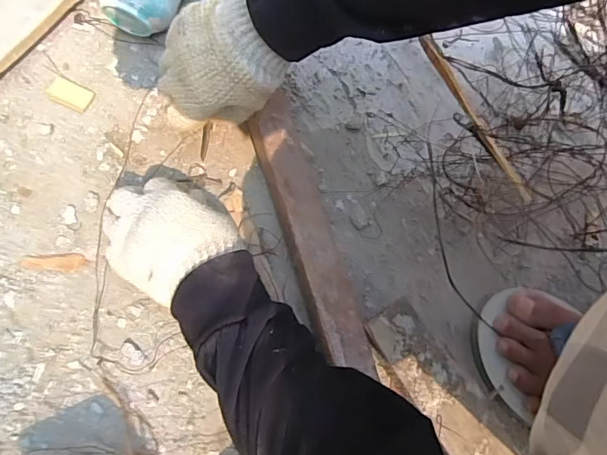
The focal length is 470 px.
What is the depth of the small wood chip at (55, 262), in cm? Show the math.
Edge pixels: (20, 262), (89, 262)
True size ≈ 6.1 cm
Apparent size = 89 - 20 = 69 px
Distance = focal length × true size / apparent size = 470 × 6.1 / 69 = 41.6 cm
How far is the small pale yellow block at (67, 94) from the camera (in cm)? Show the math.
Edge pixels: (50, 84), (90, 104)
True size ≈ 4.3 cm
Apparent size = √((90 - 50)² + (104 - 84)²) = 45 px
Distance = focal length × true size / apparent size = 470 × 4.3 / 45 = 44.9 cm
